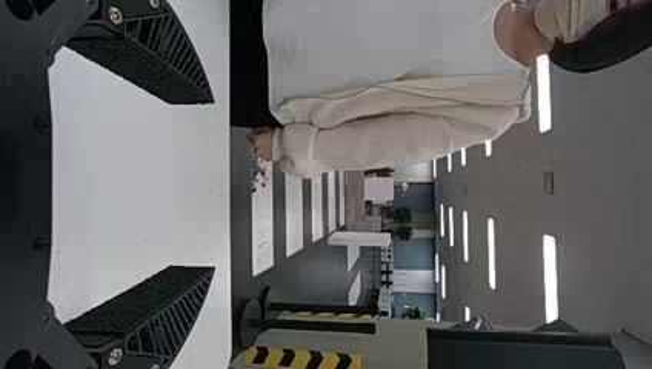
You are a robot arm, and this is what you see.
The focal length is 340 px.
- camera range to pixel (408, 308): 10.76 meters
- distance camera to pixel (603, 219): 2.69 meters
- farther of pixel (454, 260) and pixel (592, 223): Pixel (454, 260)
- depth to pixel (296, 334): 2.50 meters
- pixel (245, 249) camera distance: 2.33 meters
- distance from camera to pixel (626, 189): 2.43 meters
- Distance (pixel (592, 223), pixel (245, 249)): 2.89 meters
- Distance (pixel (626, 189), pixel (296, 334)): 2.66 meters
